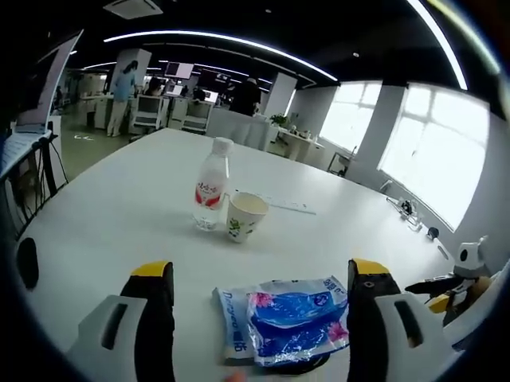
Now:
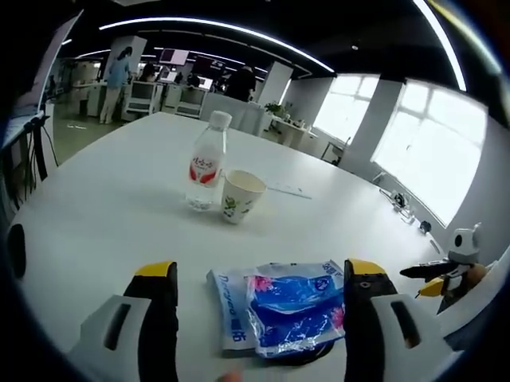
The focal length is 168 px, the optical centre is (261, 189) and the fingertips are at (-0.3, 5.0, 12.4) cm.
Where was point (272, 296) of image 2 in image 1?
[272, 311]
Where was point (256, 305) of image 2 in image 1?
[256, 320]
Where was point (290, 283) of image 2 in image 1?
[290, 299]
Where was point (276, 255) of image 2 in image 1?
[279, 273]
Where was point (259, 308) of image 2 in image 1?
[258, 322]
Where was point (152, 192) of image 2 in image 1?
[160, 212]
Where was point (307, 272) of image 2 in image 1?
[307, 288]
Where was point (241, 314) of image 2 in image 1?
[242, 328]
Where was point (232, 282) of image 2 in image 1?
[235, 298]
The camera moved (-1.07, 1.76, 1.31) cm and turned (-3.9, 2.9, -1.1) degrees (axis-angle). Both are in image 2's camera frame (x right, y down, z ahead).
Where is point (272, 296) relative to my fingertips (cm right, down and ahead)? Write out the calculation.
In image 1: (272, 311)
Lens distortion: significant, but it mostly cancels in the depth
Corrected for the turn = (272, 311) rotated by (3.9, -2.9, 1.1) degrees = (261, 294)
Shift in x = 261 − 272 = -11 px
Pixels from centre = 261 − 261 = 0 px
Depth = (focal length × move right − pixels from centre × move ahead) / shift = (168 × (-1.07) − 0 × 1.31) / (-11) = (-179.76 − 0) / (-11) = -179.76 / (-11) = 16.3 cm
Right of the camera ≈ 1.4 cm
Down from the camera ≈ 12.2 cm
Offset = (right, down, depth) − fingertips = (1.4, 12.2, 16.3) − (-0.3, 5.0, 12.4) = (1.7, 7.2, 3.9) cm
If I closed now, would that point be between the fingertips? no
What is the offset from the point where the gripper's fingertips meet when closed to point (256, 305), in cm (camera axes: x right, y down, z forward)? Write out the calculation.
In image 1: (256, 320)
Lens distortion: too large to triangulate
Depth ≈ 13.1 cm
Right of the camera ≈ -0.4 cm
Down from the camera ≈ 10.9 cm
Offset = (right, down, depth) − fingertips = (-0.4, 10.9, 13.1) − (-0.3, 5.0, 12.4) = (-0.1, 5.9, 0.7) cm
If I closed now, would that point be between the fingertips? no
